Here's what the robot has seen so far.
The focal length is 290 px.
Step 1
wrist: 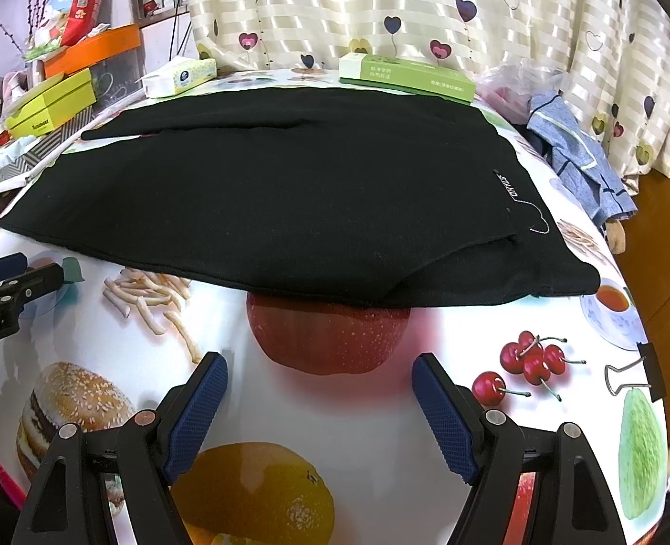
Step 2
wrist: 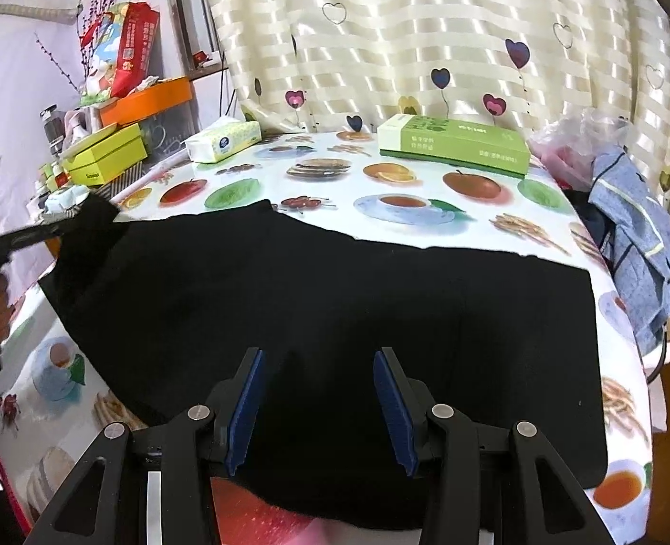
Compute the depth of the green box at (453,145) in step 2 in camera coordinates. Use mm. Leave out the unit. 382
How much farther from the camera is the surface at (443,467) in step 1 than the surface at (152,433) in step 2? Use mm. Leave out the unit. 28
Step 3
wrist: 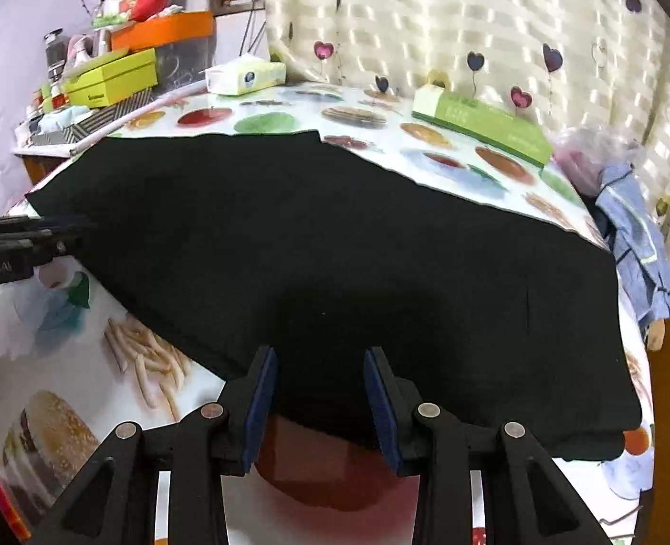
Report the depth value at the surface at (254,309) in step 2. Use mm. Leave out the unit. 201
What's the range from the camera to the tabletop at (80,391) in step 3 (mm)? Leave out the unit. 101
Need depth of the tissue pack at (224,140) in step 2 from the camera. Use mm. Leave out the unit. 502
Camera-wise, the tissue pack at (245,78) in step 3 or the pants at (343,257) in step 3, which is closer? pants
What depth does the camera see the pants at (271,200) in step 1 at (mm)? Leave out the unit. 183
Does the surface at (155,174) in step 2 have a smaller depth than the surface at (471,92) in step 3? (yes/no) no
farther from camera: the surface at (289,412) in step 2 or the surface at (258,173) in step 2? surface at (258,173) in step 2
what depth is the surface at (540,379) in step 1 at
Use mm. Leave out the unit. 116
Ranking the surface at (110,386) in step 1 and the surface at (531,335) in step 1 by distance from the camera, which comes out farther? surface at (531,335) in step 1
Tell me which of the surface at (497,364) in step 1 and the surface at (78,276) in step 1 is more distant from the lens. surface at (78,276) in step 1
